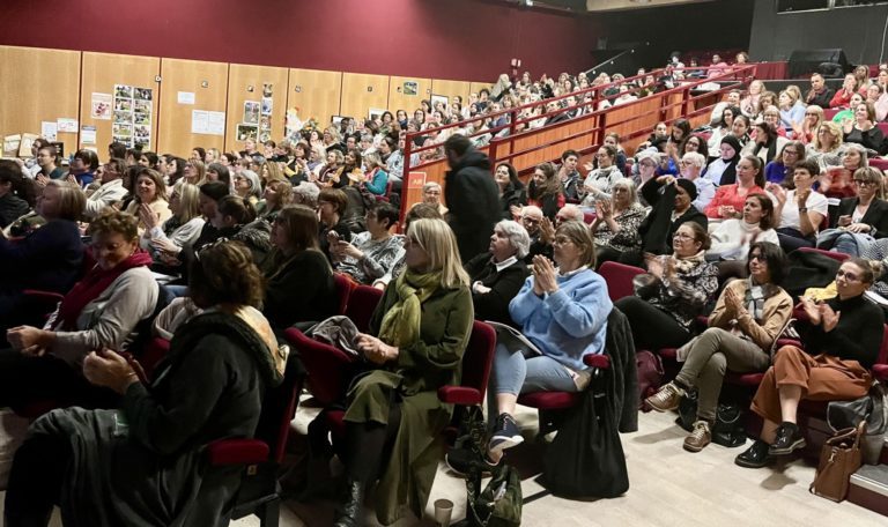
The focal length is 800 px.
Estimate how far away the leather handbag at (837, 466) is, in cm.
345.5
